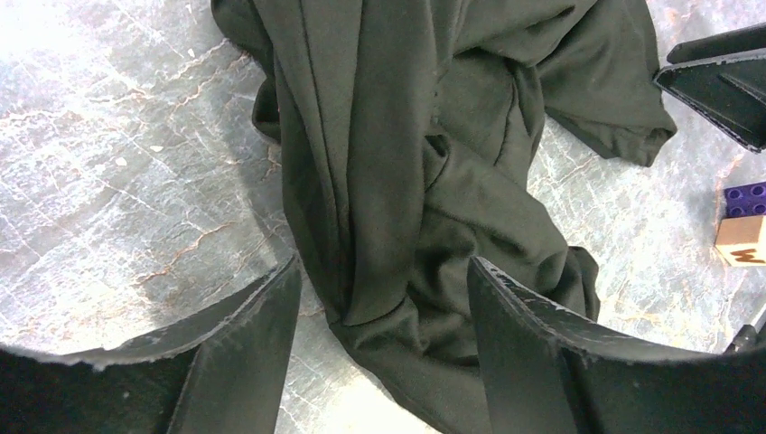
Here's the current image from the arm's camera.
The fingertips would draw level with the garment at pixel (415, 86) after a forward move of 32 millimeters.
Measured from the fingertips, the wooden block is 329 millimeters away.
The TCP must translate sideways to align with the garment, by 11 millimeters to the right.
